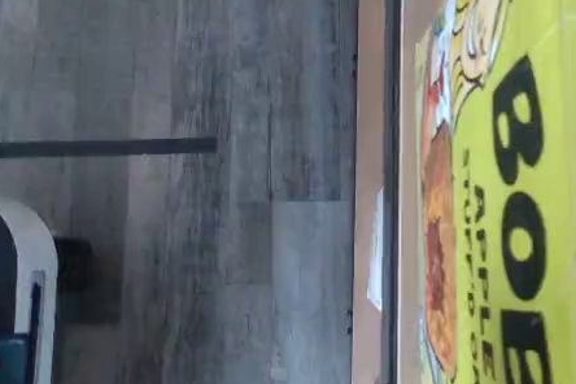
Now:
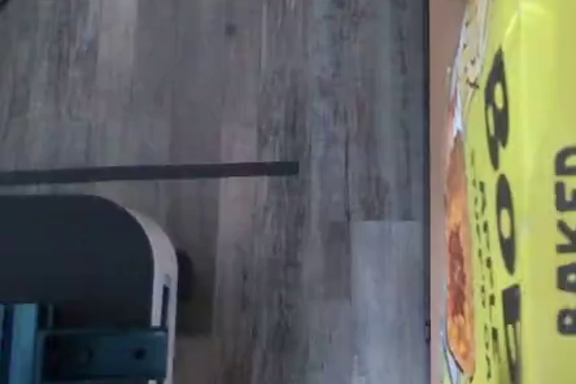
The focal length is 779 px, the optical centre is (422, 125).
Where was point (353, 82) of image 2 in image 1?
[278, 51]
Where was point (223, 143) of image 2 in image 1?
[134, 117]
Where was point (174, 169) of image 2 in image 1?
[80, 144]
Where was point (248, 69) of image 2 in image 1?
[162, 36]
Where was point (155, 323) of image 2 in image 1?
[19, 328]
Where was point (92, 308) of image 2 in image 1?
out of view
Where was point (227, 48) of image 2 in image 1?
[140, 13]
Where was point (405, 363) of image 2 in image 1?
[329, 352]
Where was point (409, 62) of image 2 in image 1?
[339, 30]
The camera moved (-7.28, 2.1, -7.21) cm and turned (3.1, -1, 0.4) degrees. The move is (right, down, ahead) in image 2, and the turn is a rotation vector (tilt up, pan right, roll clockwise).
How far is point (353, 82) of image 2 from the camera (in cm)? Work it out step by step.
Match in image 1: (278, 51)
Lens distortion: small
With the camera's turn undone = (278, 51) rotated by (-3.1, 1, -0.4) degrees = (292, 94)
Parallax in x = 292 − 353 = -61 px
Pixels from centre = 292 − 422 = -130 px
Depth = (focal length × move right − pixels from centre × move ahead) / parallax = (779 × (-7.28) − (-130) × (-7.21)) / (-61) = (-5671.12 − 937.3) / (-61) = -6608.42 / (-61) = 108.3 cm
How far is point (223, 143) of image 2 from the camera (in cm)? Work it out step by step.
Match in image 1: (134, 117)
Lens distortion: small
With the camera's turn undone = (134, 117) rotated by (-3.1, 1, -0.4) degrees = (149, 161)
Parallax in x = 149 − 223 = -74 px
Pixels from centre = 149 − 422 = -273 px
Depth = (focal length × move right − pixels from centre × move ahead) / parallax = (779 × (-7.28) − (-273) × (-7.21)) / (-74) = (-5671.12 − 1968.33) / (-74) = -7639.45 / (-74) = 103.2 cm
